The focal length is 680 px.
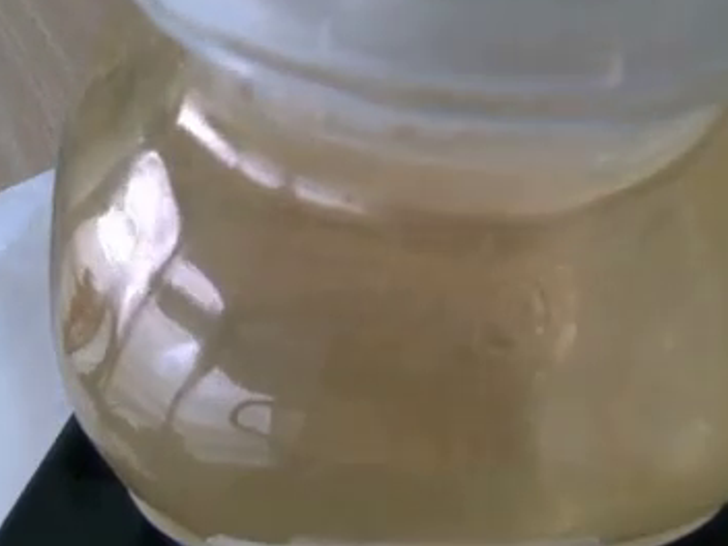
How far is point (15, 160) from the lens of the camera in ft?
1.043

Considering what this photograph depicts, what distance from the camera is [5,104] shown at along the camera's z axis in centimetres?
34.3

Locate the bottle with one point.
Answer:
[464,352]

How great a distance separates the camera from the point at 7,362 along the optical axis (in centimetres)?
17.0

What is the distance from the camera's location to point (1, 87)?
13.83 inches

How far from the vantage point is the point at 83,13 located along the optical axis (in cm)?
37.7
